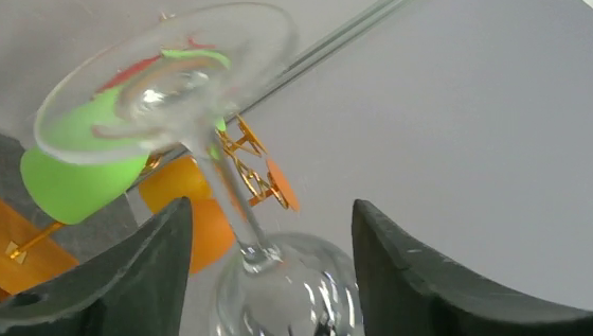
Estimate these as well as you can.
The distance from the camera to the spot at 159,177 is 60.2 centimetres.
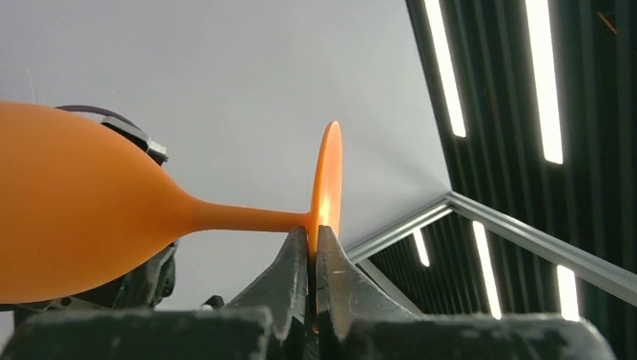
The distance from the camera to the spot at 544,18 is 183.5 centimetres.
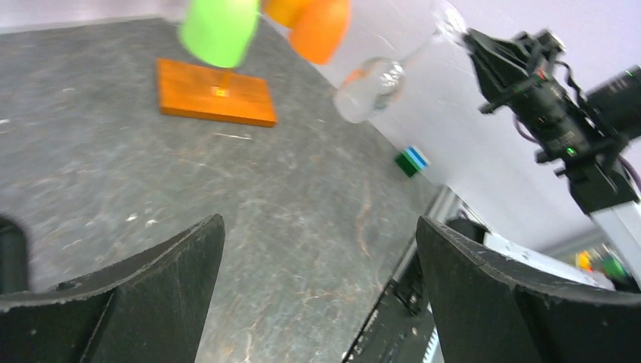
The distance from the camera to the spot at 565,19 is 60.0 centimetres.
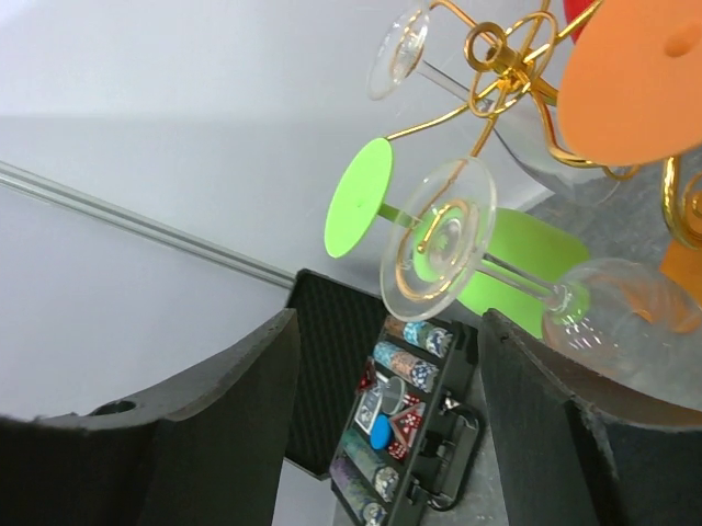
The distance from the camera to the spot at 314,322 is 89.5 centimetres.
